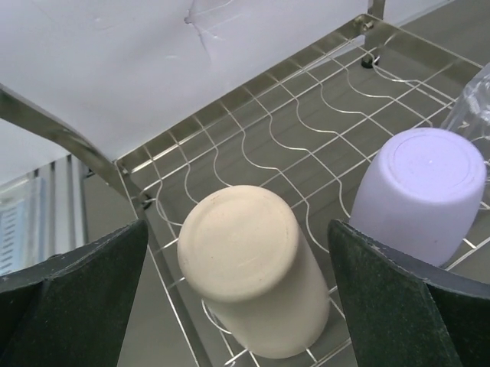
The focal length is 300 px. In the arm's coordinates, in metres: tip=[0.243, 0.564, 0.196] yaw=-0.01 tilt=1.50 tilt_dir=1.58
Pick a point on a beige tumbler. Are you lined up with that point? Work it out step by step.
Beige tumbler: at (253, 275)
Spot straight below the gripper: (237, 226)
Offset right in the picture ≈ 0.007 m
Offset up in the picture ≈ -0.026 m
Picture right, in the arm's axes = (cos(yaw), sin(yaw)) = (cos(-0.01), sin(-0.01)) = (1.000, -0.010)
Picture up, in the arm's axes = (-sin(yaw), cos(yaw)) = (0.010, 1.000)
Move = offset right × picture right + offset up × picture up = 0.007 × (1.000, -0.010) + (-0.026) × (0.010, 1.000) = (0.007, -0.026) m
Target = tip + move = (0.243, 0.564) + (0.007, -0.026) = (0.250, 0.538) m
Distance to move = √(0.007² + (-0.026)²) = 0.027 m
Lined up (within 0.02 m)? 0.027 ≥ 0.02, so no
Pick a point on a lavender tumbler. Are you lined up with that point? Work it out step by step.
Lavender tumbler: at (421, 191)
Spot straight below the gripper: (237, 226)
Offset right in the picture ≈ 0.095 m
Offset up in the picture ≈ 0.018 m
Picture right, in the arm's axes = (cos(yaw), sin(yaw)) = (cos(-0.01), sin(-0.01)) = (1.000, -0.010)
Picture up, in the arm's axes = (-sin(yaw), cos(yaw)) = (0.010, 1.000)
Move = offset right × picture right + offset up × picture up = 0.095 × (1.000, -0.010) + 0.018 × (0.010, 1.000) = (0.095, 0.017) m
Target = tip + move = (0.243, 0.564) + (0.095, 0.017) = (0.338, 0.581) m
Distance to move = √(0.095² + 0.017²) = 0.097 m
Lined up (within 0.02 m)? 0.097 ≥ 0.02, so no
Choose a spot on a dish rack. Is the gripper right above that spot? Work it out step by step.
Dish rack: at (306, 115)
Spot straight below the gripper: (237, 226)
Offset right in the picture ≈ 0.053 m
Offset up in the picture ≈ 0.253 m
Picture right, in the arm's axes = (cos(yaw), sin(yaw)) = (cos(-0.01), sin(-0.01)) = (1.000, -0.010)
Picture up, in the arm's axes = (-sin(yaw), cos(yaw)) = (0.010, 1.000)
Move = offset right × picture right + offset up × picture up = 0.053 × (1.000, -0.010) + 0.253 × (0.010, 1.000) = (0.056, 0.252) m
Target = tip + move = (0.243, 0.564) + (0.056, 0.252) = (0.299, 0.816) m
Distance to move = √(0.056² + 0.252²) = 0.258 m
Lined up (within 0.02 m)? 0.258 ≥ 0.02, so no
